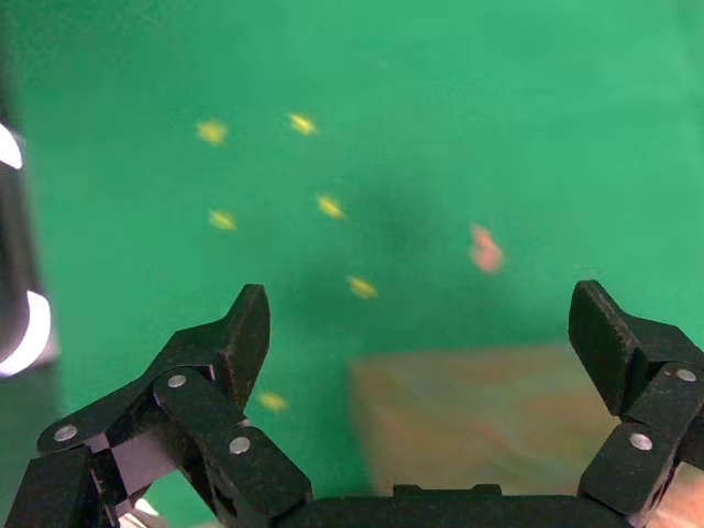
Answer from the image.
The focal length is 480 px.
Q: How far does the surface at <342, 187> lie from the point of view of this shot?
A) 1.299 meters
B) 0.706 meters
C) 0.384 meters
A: C
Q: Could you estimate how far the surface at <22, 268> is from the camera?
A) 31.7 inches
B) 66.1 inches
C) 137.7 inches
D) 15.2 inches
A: D
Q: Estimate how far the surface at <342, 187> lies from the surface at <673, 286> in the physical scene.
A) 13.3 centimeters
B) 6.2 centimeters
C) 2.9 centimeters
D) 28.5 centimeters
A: D
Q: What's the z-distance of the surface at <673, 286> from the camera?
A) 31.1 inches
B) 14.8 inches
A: B
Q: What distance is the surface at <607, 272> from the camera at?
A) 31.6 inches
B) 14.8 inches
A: B
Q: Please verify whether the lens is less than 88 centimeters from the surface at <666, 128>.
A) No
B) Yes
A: B
